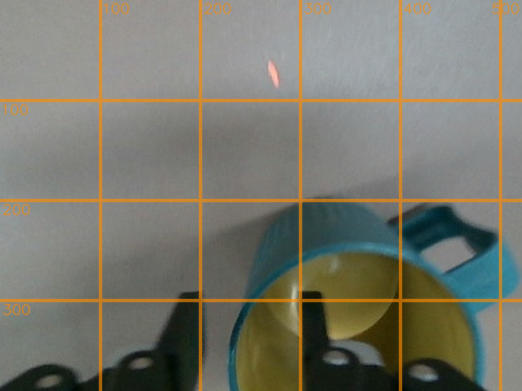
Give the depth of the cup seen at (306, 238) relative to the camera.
~17.9cm
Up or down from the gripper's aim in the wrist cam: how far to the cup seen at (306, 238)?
Up by 2.2cm
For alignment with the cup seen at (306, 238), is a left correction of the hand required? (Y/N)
N
